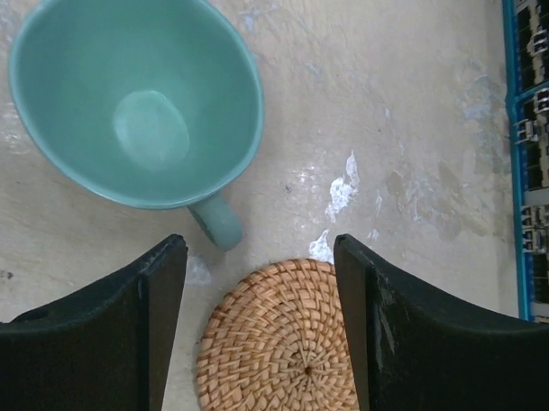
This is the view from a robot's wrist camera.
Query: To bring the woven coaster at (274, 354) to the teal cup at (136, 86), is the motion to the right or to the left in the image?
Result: Left.
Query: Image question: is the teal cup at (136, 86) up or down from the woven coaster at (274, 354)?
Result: Up.
